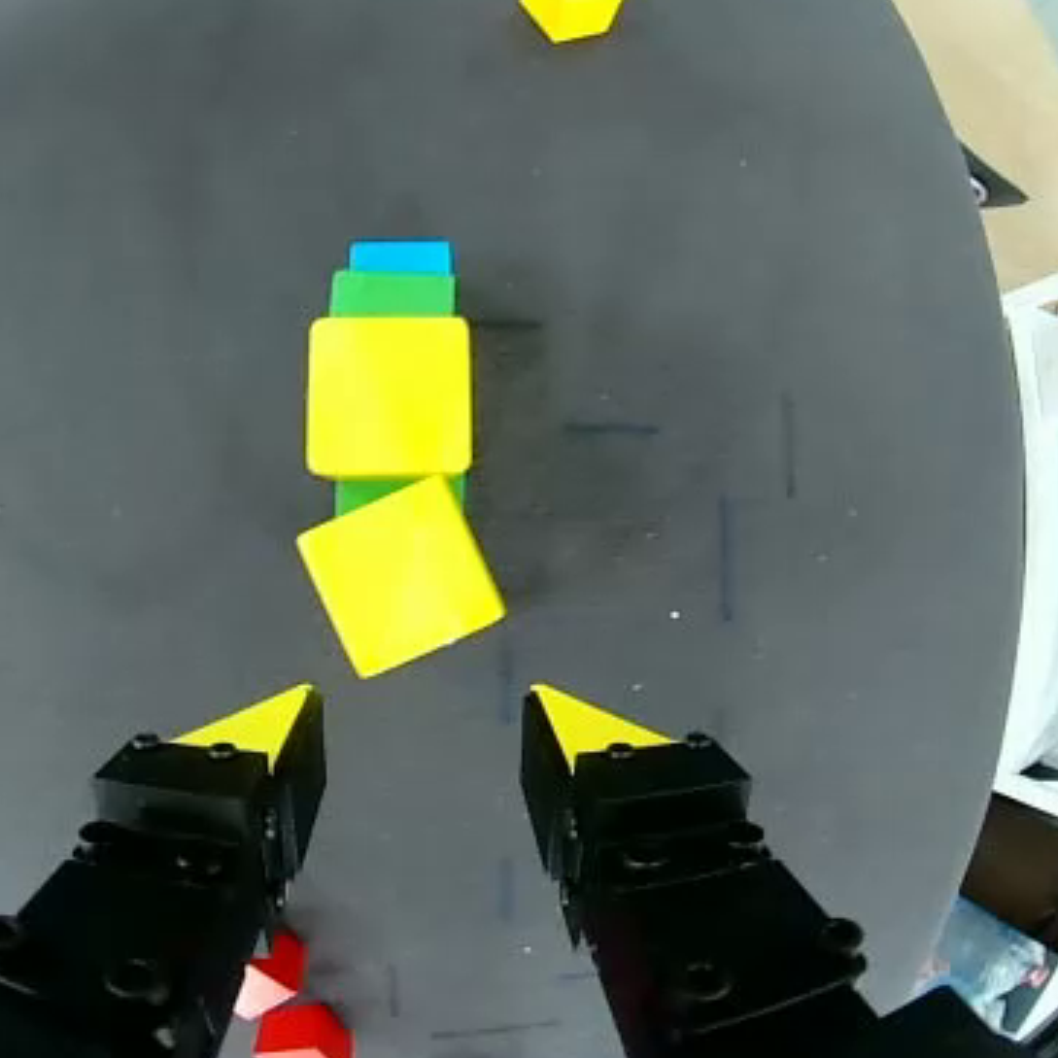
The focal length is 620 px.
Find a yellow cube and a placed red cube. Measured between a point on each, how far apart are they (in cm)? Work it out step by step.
Yellow cube: at (397, 566), depth ≈ 11.2 cm
Placed red cube: at (272, 980), depth ≈ 15.7 cm
Offset across the image ≈ 17.2 cm
Depth offset = 15.7 - 11.2 = 4.5 cm
Distance = √(offset across the image² + depth offset²) = √(17.2² + 4.5²) = 17.8 cm
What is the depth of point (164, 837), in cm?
6.5
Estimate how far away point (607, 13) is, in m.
0.21
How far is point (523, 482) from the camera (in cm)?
20.5
